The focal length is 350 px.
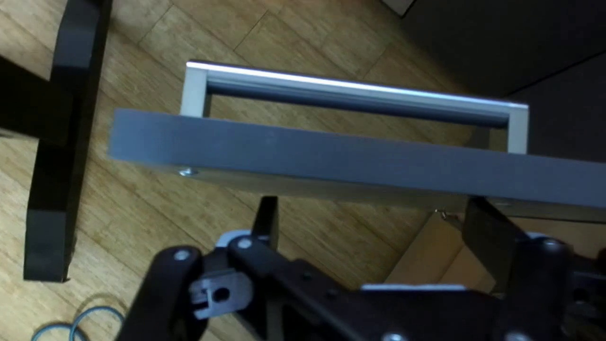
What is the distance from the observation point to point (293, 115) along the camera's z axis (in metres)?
0.854

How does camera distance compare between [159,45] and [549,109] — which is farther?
[159,45]

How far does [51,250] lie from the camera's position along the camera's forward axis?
0.738 meters

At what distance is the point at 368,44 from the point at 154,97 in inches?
21.57

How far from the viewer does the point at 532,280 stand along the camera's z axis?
9.0 cm

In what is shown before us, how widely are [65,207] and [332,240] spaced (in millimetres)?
592

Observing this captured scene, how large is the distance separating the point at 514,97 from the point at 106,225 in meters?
0.950

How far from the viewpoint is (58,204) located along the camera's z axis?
2.444ft

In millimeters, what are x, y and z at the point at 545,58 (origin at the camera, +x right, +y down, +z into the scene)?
(440, -207, 639)

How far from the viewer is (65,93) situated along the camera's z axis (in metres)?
0.715

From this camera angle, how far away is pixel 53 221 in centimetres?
74.2

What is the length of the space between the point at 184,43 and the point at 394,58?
0.527 metres

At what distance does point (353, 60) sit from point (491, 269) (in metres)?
0.817

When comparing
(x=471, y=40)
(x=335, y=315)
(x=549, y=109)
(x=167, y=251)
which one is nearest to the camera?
(x=335, y=315)

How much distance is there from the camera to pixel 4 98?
22.00 inches

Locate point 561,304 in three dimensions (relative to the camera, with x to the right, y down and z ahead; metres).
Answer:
(0.061, 0.032, 0.083)

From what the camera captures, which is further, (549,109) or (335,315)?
(549,109)

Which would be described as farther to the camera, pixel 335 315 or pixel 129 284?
pixel 129 284

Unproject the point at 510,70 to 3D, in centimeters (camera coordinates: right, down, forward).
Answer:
(42.5, -21.1, 72.5)

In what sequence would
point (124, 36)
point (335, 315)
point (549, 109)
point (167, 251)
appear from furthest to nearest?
1. point (124, 36)
2. point (549, 109)
3. point (167, 251)
4. point (335, 315)

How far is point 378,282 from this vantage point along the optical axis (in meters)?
0.836

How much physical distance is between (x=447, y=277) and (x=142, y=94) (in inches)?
31.70

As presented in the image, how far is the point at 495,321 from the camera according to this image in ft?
0.243
